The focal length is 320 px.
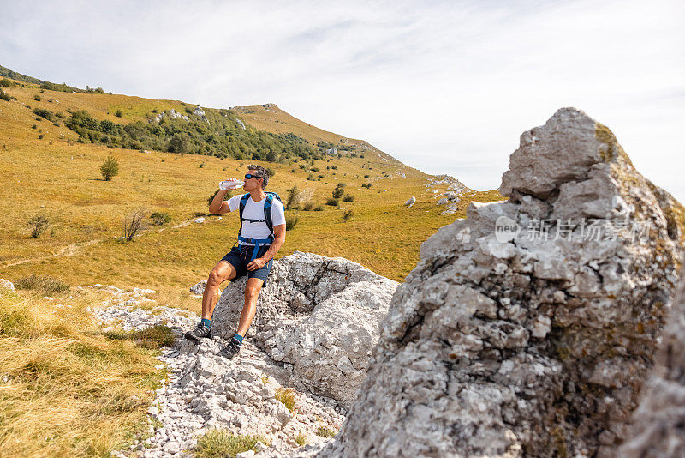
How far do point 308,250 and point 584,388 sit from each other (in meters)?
29.1

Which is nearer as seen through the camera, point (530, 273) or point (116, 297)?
point (530, 273)

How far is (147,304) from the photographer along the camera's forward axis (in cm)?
934

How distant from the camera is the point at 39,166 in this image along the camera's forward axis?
2094 inches

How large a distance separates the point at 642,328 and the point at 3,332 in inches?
298

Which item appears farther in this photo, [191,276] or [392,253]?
[392,253]

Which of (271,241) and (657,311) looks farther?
(271,241)

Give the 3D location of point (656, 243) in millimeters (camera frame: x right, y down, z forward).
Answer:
(2499, 112, 2568)

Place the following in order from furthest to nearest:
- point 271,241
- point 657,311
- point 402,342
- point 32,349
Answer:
point 271,241
point 32,349
point 402,342
point 657,311

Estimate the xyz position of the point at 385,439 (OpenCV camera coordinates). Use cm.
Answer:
(34, 163, 250)

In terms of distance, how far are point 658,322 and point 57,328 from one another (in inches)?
299

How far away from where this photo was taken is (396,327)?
129 inches

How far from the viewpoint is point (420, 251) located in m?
3.88

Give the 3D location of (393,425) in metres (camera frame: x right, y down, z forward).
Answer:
(0.40, 1.55, 2.54)

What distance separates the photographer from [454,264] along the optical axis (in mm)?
3281

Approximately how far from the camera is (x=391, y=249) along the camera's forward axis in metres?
34.8

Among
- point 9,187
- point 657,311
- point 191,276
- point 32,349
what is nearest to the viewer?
point 657,311

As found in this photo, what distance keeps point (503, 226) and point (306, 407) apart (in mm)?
4156

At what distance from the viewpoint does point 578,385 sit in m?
2.47

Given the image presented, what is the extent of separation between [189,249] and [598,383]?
3084 cm

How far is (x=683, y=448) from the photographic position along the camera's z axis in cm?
121

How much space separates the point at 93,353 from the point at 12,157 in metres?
72.5

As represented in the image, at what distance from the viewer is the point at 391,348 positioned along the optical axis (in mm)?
3240
